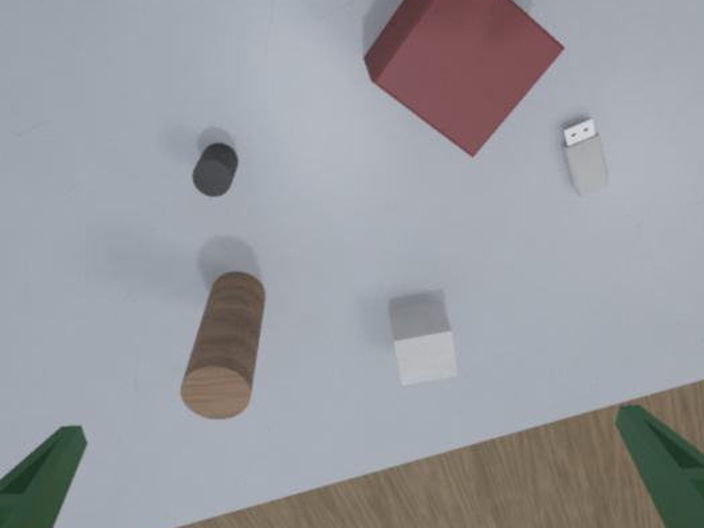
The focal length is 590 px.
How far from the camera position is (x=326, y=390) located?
372 mm

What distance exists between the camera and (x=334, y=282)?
13.14 inches

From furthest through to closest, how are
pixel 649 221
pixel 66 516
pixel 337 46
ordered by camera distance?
pixel 66 516
pixel 649 221
pixel 337 46

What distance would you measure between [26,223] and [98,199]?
0.137 feet

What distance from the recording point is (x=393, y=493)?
1349 millimetres

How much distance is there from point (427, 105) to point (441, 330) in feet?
0.42

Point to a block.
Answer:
(460, 52)

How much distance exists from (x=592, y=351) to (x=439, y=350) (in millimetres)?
112

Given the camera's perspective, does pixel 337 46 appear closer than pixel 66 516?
Yes

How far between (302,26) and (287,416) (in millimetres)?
235

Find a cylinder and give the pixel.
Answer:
(225,349)

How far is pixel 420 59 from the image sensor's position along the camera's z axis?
0.744 ft

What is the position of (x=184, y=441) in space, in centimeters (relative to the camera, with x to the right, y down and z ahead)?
(-11.1, 11.7, 38.7)

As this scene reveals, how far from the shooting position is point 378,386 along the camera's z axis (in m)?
0.37

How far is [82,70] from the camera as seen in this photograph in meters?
0.27

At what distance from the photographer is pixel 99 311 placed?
336mm

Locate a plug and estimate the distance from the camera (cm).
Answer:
[585,157], 29.7 cm

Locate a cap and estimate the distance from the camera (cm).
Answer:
[215,169], 27.2 cm

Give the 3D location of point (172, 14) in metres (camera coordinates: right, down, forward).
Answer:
(-0.079, -0.110, 0.264)

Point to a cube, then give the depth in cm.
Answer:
(423, 342), 31.8 cm

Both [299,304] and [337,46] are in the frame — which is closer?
[337,46]

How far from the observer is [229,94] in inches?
11.09
